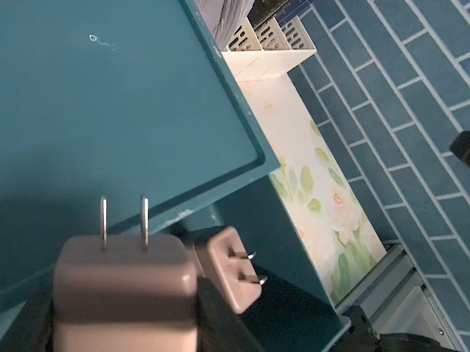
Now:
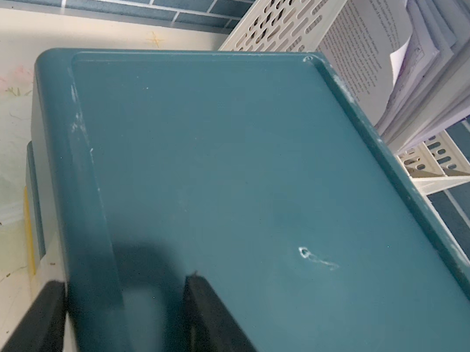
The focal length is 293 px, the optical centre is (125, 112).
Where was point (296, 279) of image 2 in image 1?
[78, 36]
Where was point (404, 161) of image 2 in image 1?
[267, 42]
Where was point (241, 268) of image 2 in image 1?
[33, 24]
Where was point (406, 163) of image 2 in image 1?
[268, 44]
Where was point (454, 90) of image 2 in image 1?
out of view
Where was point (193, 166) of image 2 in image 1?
out of view
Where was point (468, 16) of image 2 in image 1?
out of view
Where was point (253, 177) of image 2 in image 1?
out of view
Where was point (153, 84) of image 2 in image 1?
out of view
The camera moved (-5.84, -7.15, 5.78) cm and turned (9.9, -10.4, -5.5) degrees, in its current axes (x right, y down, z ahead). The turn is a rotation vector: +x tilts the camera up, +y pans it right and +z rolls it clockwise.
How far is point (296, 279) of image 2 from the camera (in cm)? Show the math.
Same point in image 1: (78, 36)
Lens distortion: small, but non-square pixels can throw off triangulation
Depth by eye ≈ 11.2 cm
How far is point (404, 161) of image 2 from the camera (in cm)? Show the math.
Same point in image 1: (267, 42)
Lens distortion: small
Without the rotation = (267, 42) rotated by (-9.9, 10.4, 5.5) degrees = (340, 107)
Parallax in x = 340 - 404 = -64 px
Pixels from centre = 340 - 125 = 215 px
Depth = (focal length × move right - pixels from centre × move ahead) / parallax = (293 × (-5.84) - 215 × 5.78) / (-64) = (-1711.12 - 1242.7) / (-64) = -2953.82 / (-64) = 46.2 cm
